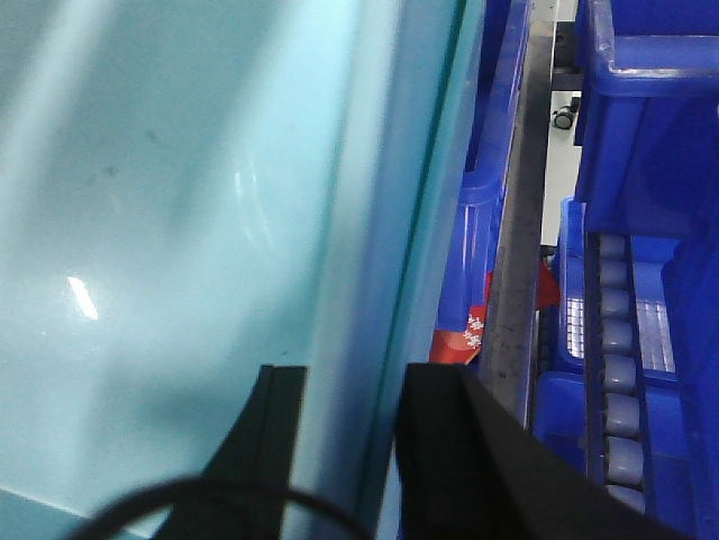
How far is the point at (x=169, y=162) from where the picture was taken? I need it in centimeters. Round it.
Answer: 20 centimeters.
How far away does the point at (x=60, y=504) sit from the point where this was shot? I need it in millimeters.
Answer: 204 millimeters.
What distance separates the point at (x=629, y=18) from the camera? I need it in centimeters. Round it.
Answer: 63 centimeters.
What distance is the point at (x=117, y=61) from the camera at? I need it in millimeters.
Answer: 213 millimeters.
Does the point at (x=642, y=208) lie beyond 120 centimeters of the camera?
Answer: No.
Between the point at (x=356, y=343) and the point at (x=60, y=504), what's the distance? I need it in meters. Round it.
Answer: 0.17 meters.
